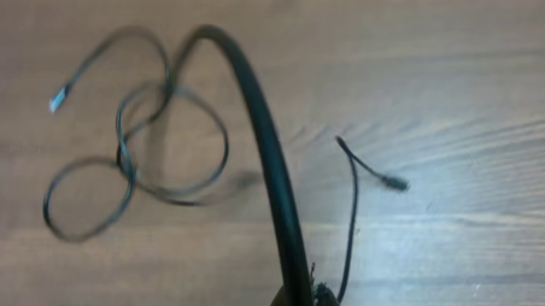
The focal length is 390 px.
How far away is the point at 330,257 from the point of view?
457 mm

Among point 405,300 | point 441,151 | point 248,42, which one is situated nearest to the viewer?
point 405,300

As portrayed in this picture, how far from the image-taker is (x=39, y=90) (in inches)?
22.57

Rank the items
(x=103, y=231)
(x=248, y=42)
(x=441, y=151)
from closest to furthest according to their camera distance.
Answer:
(x=441, y=151)
(x=103, y=231)
(x=248, y=42)

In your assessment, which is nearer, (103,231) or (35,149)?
(103,231)

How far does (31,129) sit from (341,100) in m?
0.418

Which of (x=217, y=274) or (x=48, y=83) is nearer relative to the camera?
(x=217, y=274)

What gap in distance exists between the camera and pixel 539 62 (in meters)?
0.476

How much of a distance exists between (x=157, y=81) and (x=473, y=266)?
46.5 cm

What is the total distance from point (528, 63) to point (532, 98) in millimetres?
48

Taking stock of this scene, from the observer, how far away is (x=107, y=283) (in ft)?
1.612

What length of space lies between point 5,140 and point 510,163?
65.8cm

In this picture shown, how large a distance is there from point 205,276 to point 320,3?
15.36 inches

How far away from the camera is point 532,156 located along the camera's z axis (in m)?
0.449

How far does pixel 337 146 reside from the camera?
489 millimetres

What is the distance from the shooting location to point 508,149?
0.455 meters

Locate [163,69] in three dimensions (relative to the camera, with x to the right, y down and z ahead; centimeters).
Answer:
(-14.7, -11.4, 55.3)

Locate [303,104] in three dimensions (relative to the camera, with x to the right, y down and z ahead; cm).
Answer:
(4.1, -6.3, 51.0)

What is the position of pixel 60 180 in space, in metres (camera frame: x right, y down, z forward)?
(-0.273, 0.036, 0.535)

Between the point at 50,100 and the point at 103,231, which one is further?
the point at 50,100

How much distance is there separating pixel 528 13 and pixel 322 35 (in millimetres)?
277

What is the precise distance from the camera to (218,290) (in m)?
0.468

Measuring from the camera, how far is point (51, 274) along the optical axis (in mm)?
505
